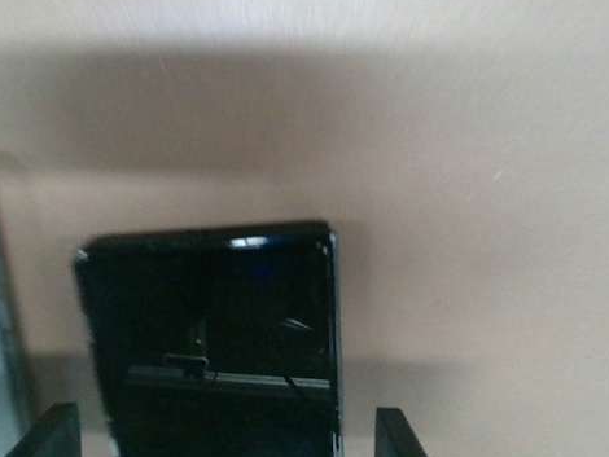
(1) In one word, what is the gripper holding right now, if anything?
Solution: Nothing
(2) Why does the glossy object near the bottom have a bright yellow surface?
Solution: Its surface is actually black, not yellow.
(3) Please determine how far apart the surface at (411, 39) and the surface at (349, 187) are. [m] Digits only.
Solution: 0.04
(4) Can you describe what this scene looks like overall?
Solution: A shiny black object with rounded corners sits on a plain beige or tan surface, with reflections showing on its face. Soft shadows fall across the surface, and part of a grayish object shows at the left edge. Two dark gripper fingertips poke in at the bottom of the slightly blurry picture.
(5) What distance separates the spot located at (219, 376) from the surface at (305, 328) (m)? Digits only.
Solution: 0.03
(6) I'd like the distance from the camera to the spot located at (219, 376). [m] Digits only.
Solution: 0.14
